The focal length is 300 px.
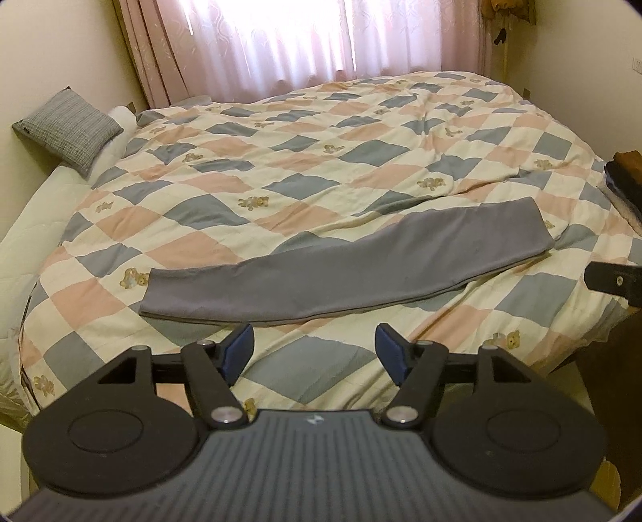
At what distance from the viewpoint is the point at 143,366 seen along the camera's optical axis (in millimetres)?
75

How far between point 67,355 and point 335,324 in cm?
54.9

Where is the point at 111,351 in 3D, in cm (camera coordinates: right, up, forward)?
(-37.8, -17.9, 43.8)

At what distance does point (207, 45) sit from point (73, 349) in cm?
191.4

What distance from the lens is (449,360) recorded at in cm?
8.4

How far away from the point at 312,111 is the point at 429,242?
848mm

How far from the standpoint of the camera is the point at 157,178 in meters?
0.832

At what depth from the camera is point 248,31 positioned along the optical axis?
1.496 m

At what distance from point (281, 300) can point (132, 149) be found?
985 mm

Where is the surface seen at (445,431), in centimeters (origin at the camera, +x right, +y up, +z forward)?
(2.8, -3.7, 5.1)

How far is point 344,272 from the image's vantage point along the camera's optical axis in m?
0.574

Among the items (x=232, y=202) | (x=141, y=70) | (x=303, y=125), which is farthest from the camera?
(x=141, y=70)

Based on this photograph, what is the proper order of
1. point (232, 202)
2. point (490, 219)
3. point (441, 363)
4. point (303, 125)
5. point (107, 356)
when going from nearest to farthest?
point (441, 363), point (107, 356), point (490, 219), point (232, 202), point (303, 125)

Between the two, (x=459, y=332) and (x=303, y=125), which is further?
(x=303, y=125)

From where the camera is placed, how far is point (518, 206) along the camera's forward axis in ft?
1.889

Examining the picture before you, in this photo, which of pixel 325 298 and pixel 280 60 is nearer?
pixel 325 298

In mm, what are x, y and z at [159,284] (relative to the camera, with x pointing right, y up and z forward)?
(-313, -60, 537)

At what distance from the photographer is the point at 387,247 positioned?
23.23 inches

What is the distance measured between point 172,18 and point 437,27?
183.4cm

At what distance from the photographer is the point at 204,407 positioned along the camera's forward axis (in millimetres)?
61

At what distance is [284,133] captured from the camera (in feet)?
3.395

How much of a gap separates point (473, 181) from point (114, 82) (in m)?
1.974

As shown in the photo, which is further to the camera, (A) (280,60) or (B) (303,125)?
(A) (280,60)
